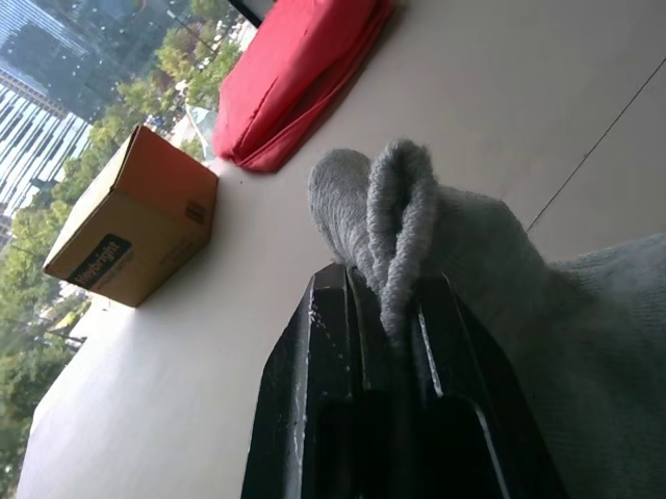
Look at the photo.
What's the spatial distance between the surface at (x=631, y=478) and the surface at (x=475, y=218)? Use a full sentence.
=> In the real scene, the surface at (x=631, y=478) and the surface at (x=475, y=218) are separated by 2.3 inches, point to point.
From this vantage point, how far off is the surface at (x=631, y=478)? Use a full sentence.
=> From the viewpoint of this photo, the surface at (x=631, y=478) is 3.0 inches away.
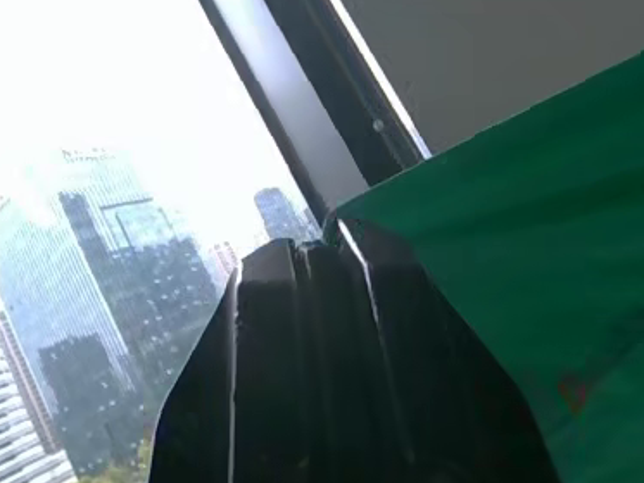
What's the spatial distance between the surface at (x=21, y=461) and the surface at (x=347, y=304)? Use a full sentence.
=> In the real scene, the surface at (x=21, y=461) and the surface at (x=347, y=304) are separated by 36.5 inches, point to point.
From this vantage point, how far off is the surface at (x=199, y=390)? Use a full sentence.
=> From the viewpoint of this photo, the surface at (x=199, y=390) is 2.7 inches away.
